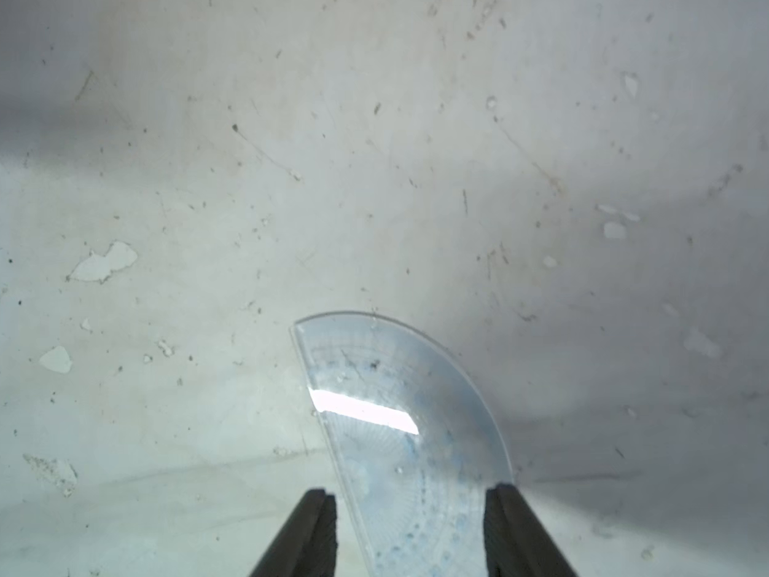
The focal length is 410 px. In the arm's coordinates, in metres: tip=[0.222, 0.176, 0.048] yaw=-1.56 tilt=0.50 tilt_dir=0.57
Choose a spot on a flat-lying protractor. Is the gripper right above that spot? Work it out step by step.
Flat-lying protractor: at (397, 468)
Spot straight below the gripper: (441, 440)
Error right in the picture ≈ -0.014 m
Error up in the picture ≈ -0.011 m
Picture right, in the arm's axes = (cos(yaw), sin(yaw)) = (cos(-1.56), sin(-1.56)) = (0.011, -1.000)
Picture up, in the arm's axes = (-sin(yaw), cos(yaw)) = (1.000, 0.011)
Move = error right × picture right + error up × picture up = -0.014 × (0.011, -1.000) + (-0.011) × (1.000, 0.011) = (-0.011, 0.014) m
New position = tip + move = (0.222, 0.176) + (-0.011, 0.014) = (0.211, 0.190) m
Length of the move = √((-0.011)² + 0.014²) = 0.018 m
Lined up (within 0.02 m)? 0.018 < 0.02, so yes
